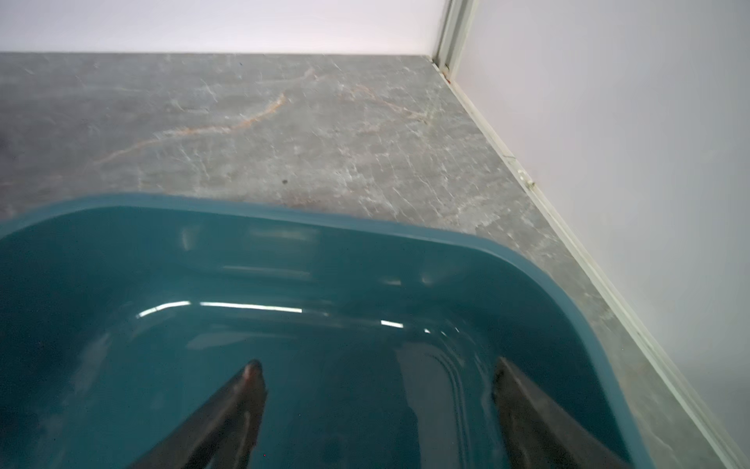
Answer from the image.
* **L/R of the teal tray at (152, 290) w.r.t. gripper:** left
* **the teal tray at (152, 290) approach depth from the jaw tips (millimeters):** 56
